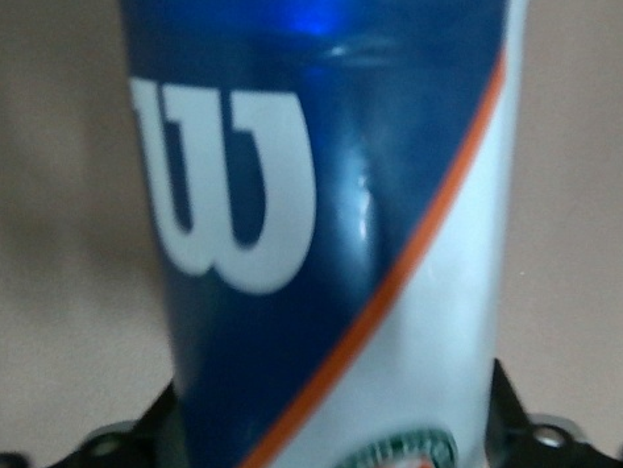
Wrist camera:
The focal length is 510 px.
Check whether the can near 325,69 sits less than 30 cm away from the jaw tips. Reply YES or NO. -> YES
